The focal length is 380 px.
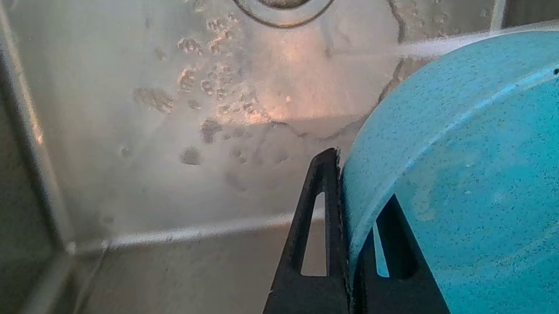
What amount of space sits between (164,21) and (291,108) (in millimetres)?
139

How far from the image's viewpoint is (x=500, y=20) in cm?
39.0

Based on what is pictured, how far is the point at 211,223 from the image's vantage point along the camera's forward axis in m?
0.402

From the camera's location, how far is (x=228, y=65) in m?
0.358

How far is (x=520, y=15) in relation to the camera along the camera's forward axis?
0.366m

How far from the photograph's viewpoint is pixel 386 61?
1.295 feet

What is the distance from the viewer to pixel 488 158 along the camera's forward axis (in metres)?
0.136

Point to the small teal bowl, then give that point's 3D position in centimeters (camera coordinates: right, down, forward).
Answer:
(511,209), at (9.2, 2.1, 14.2)

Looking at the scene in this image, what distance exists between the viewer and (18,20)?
307 millimetres

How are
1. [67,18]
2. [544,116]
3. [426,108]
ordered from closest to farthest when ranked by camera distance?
[426,108], [544,116], [67,18]

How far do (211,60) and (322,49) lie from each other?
0.107 metres

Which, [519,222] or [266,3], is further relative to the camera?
[266,3]

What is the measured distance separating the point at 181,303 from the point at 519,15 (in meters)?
0.423

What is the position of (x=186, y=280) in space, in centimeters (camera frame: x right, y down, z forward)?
(-8.6, 11.6, 35.5)

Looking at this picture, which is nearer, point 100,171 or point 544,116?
point 544,116

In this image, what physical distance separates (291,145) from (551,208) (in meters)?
0.278

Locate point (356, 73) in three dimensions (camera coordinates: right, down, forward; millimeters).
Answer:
(80, -86, 391)

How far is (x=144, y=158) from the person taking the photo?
1.196 feet
